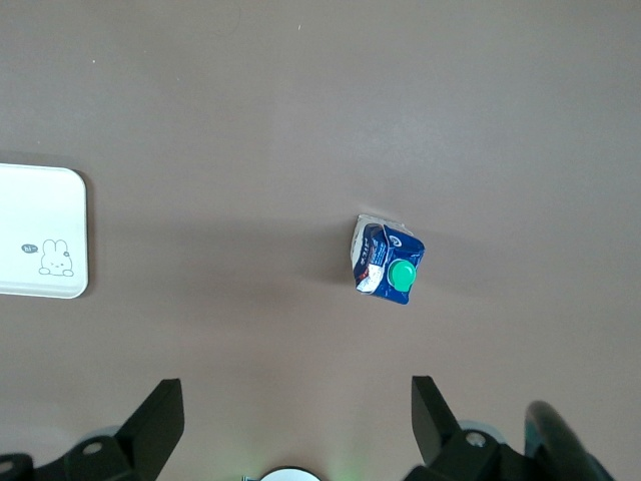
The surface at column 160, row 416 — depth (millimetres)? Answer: 128
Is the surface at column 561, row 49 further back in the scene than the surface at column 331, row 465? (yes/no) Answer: no
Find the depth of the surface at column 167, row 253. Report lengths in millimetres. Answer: 652
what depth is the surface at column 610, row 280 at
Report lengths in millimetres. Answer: 638
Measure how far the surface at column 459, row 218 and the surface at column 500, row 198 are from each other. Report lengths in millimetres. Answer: 72
